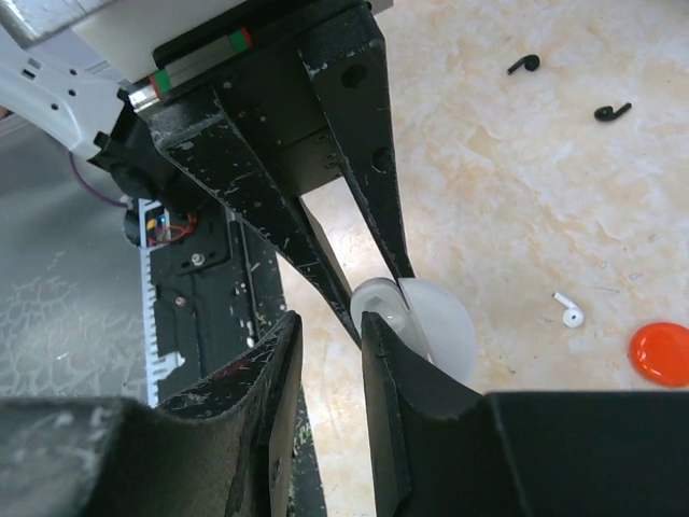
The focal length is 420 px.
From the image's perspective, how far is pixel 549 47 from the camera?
1.465ft

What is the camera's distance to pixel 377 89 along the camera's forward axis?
11.8 centimetres

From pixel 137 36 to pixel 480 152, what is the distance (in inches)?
15.05

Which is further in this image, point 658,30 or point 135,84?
point 658,30

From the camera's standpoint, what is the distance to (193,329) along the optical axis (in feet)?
1.483

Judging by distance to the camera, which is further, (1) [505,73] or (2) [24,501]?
(1) [505,73]

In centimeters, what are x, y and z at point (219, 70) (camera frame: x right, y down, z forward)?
(-3.3, -5.0, 11.0)

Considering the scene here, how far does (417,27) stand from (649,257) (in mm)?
362

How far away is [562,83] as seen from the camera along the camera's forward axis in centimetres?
42.9

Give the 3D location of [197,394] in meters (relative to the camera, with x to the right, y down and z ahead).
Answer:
(-0.027, 0.024, 0.077)

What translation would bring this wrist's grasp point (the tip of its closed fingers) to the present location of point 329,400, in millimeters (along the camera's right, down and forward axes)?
(-10, 108, 244)

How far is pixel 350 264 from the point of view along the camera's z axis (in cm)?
43.2

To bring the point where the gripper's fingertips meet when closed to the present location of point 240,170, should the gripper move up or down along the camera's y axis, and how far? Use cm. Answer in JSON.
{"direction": "up", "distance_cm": 4.7}

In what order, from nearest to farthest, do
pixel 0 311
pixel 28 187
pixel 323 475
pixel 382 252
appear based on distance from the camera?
pixel 382 252
pixel 323 475
pixel 0 311
pixel 28 187

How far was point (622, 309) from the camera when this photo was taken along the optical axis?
13.68 inches

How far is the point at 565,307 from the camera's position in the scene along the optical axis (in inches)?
14.19

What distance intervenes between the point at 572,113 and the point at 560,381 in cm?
26.1

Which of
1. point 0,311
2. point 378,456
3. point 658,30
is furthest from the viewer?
point 0,311

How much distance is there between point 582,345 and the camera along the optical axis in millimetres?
347

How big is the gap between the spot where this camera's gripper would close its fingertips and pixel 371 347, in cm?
3.8

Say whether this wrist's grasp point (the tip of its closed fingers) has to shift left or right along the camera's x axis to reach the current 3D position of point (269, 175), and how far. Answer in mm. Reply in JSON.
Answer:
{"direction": "left", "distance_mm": 19}

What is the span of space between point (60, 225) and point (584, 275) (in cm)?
62.8

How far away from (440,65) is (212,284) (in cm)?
35.8

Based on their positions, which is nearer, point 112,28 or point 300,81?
point 112,28

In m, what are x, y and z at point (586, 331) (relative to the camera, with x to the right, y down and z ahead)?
(0.202, 0.058, 0.350)

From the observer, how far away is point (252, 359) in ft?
0.321

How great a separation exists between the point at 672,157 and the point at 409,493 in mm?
440
